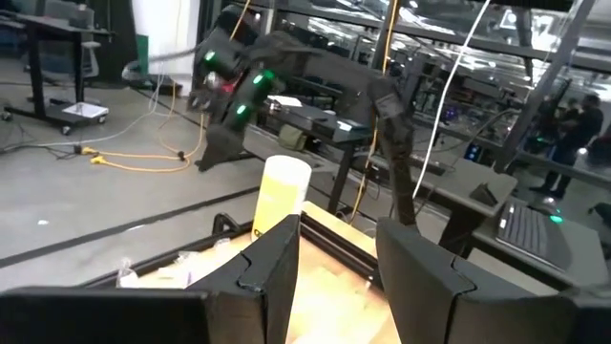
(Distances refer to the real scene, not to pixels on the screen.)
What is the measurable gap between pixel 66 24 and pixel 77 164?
1305 mm

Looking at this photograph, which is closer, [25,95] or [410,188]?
[410,188]

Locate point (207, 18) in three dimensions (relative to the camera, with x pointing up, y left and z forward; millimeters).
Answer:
(2432, 1567, 4770)

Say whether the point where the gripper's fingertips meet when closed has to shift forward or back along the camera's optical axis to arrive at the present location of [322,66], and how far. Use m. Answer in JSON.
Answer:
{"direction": "forward", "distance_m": 0.401}

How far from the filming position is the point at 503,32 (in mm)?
2823

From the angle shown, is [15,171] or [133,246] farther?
[15,171]

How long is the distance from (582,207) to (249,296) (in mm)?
3817

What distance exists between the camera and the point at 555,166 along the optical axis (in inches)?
115.27

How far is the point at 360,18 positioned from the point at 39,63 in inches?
127.58

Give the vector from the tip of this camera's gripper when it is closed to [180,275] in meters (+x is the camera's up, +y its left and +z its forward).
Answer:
(-0.181, 0.264, 0.503)

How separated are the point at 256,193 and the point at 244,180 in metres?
0.263

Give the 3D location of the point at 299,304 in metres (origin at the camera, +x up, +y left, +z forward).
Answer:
(-0.261, 0.018, 0.624)

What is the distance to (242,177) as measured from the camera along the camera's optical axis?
306.8 centimetres

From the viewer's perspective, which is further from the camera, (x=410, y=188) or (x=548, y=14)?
(x=548, y=14)

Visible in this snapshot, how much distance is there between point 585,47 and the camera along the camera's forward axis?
2.617m

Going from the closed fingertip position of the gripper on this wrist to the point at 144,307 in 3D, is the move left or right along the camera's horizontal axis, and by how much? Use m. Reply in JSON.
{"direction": "left", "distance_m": 0.029}

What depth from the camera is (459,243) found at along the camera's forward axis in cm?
101.8

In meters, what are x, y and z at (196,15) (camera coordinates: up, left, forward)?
(2.465, 1.737, 4.745)

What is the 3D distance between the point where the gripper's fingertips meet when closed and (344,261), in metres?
0.701

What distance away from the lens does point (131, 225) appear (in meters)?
2.006

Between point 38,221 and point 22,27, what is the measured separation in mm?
1898

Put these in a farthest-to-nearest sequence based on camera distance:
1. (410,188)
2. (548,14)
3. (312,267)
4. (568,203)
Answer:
(568,203) → (548,14) → (312,267) → (410,188)

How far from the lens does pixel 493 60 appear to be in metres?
2.903

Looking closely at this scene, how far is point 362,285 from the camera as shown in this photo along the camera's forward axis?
0.722 m

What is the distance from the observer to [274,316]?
6.9 cm

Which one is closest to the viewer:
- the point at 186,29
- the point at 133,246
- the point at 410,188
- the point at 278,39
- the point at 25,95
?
the point at 278,39

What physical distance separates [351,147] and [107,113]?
2.828 m
